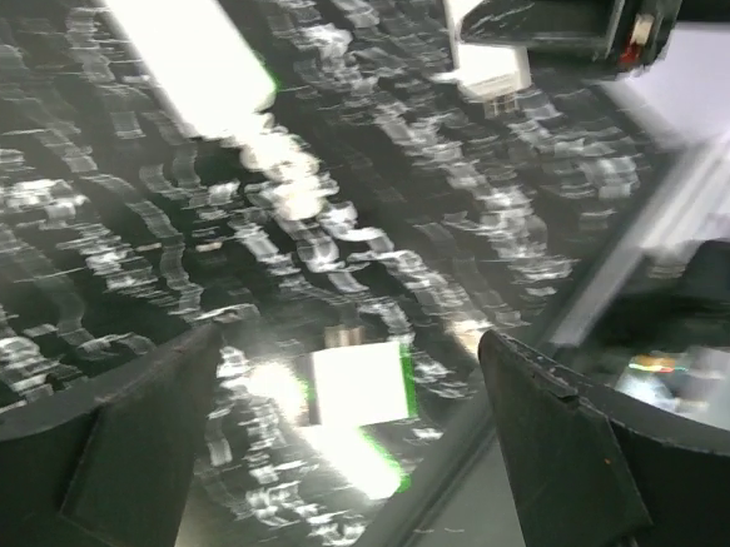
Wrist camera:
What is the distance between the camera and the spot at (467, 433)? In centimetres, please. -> About 44.9 centimetres.
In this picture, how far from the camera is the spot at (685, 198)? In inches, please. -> It's roughly 24.2 inches from the lens.
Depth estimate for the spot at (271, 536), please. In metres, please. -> Approximately 0.377 metres.
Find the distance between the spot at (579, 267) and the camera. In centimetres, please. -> About 53.9 centimetres from the camera.
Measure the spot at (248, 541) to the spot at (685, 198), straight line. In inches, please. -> Approximately 24.7 inches.
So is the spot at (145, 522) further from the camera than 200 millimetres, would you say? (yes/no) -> no
